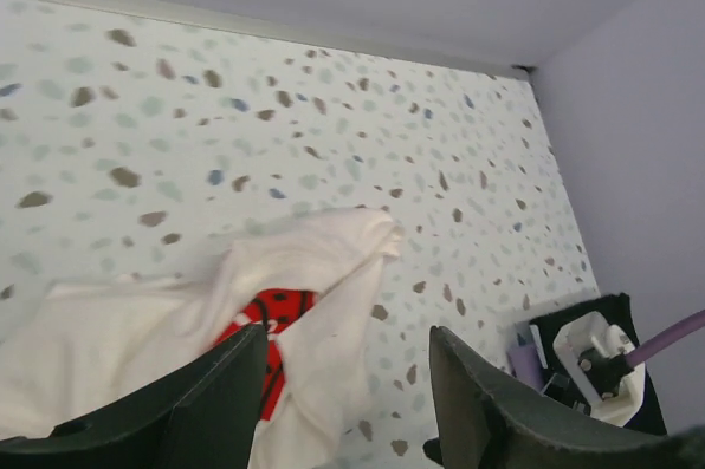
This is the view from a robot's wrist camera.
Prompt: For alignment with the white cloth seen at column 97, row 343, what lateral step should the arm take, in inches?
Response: left 6.0

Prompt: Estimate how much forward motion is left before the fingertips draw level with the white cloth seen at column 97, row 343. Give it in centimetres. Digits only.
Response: 6.3

